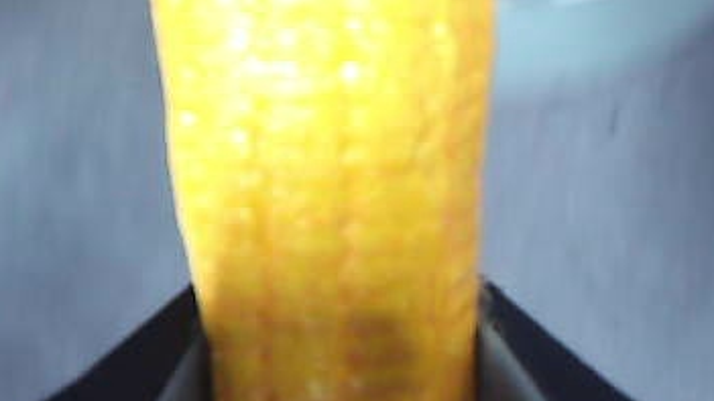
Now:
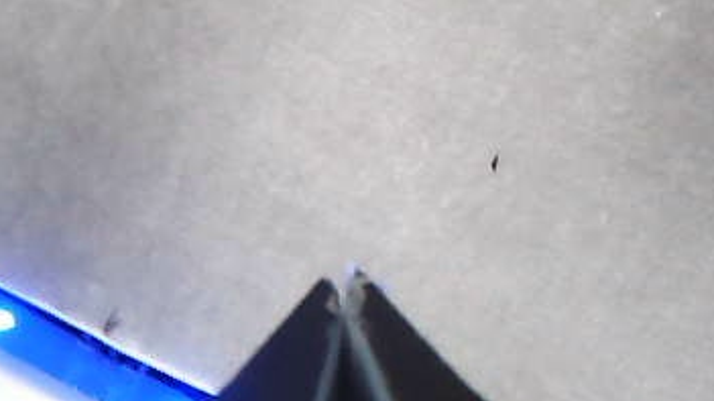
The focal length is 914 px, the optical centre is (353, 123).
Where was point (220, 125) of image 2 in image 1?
out of view
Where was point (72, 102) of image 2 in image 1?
out of view
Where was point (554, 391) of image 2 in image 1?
out of view
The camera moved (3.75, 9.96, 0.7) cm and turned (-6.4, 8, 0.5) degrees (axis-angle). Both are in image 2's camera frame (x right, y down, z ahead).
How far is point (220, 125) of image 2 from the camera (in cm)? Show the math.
In image 1: out of view, so can't triangulate
Depth ~ 36.8 cm
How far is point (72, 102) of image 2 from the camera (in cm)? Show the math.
In image 1: out of view, so can't triangulate
Depth ~ 36.9 cm
